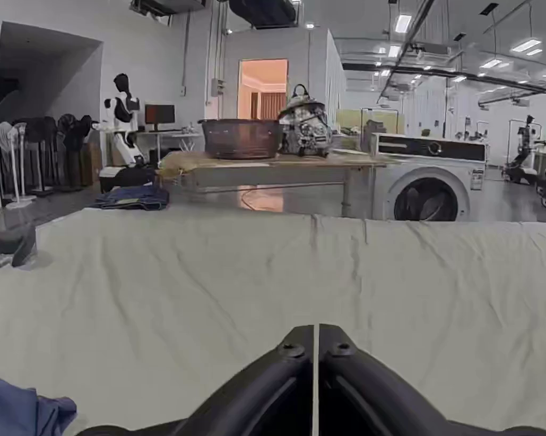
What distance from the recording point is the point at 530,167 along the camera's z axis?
4.862 meters

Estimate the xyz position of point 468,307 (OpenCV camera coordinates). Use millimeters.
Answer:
(340, 168, 447)

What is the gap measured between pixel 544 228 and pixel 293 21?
654.8 cm

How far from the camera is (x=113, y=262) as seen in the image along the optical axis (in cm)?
60.9

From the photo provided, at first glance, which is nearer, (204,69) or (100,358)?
(100,358)

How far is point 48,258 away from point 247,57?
262.94 inches

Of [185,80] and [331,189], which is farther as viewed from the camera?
[185,80]

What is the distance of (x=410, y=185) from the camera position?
56.23 inches

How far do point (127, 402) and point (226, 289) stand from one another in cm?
28.5

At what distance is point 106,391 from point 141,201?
0.779m

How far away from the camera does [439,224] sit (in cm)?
87.9

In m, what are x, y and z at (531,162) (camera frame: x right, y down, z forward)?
(5.598, -1.113, 4.854)

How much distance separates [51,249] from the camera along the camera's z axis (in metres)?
0.628

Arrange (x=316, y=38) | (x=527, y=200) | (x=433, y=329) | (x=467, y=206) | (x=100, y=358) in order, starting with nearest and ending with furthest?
(x=100, y=358) < (x=433, y=329) < (x=467, y=206) < (x=527, y=200) < (x=316, y=38)

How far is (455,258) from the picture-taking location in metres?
0.637

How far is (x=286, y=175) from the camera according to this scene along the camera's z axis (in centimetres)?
119.2

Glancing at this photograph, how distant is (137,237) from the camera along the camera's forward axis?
0.747 meters

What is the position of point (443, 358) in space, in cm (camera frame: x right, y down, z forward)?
(22.8, 20.2, 34.6)

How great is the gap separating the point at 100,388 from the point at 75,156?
480.3cm

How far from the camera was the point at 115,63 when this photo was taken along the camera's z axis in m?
4.352

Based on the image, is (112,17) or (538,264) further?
(112,17)

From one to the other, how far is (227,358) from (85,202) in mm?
3742

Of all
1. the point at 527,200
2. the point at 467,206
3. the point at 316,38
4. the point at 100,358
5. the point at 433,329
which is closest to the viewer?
the point at 100,358
